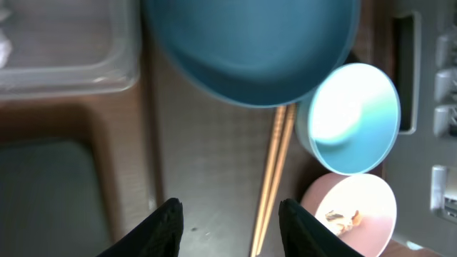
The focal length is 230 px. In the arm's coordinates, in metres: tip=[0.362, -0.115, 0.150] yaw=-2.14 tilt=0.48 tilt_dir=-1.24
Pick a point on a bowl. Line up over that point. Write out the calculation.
Bowl: at (359, 192)
Spot straight below the gripper: (183, 148)
Offset right in the image ~ 0.217 m
Offset up in the image ~ -0.062 m
Image right, in the arm's axes = (cos(yaw), sin(yaw)) = (cos(-2.14), sin(-2.14)) = (-0.539, -0.842)
Image up, in the arm's axes = (-sin(yaw), cos(yaw)) = (0.842, -0.539)
Move = offset right * image right + offset up * image up = 0.217 * (-0.539, -0.842) + (-0.062) * (0.842, -0.539) = (-0.169, -0.149) m
Target = tip + move = (0.362, -0.115) + (-0.169, -0.149) = (0.193, -0.264) m
Length of the move = sqrt((-0.169)**2 + (-0.149)**2) = 0.225 m
Lined up already (within 0.02 m)? 0.225 >= 0.02, so no
